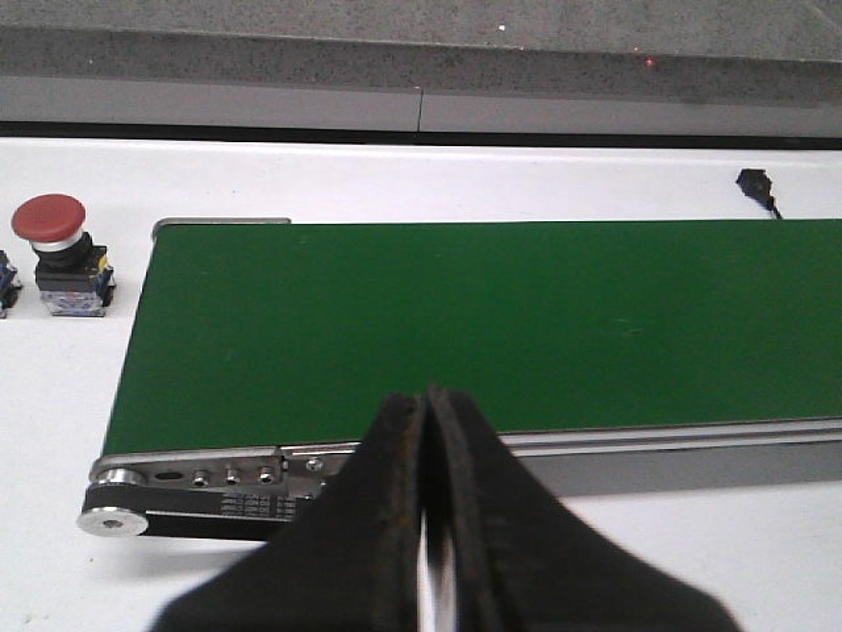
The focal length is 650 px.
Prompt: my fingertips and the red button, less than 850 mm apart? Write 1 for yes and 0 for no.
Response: 1

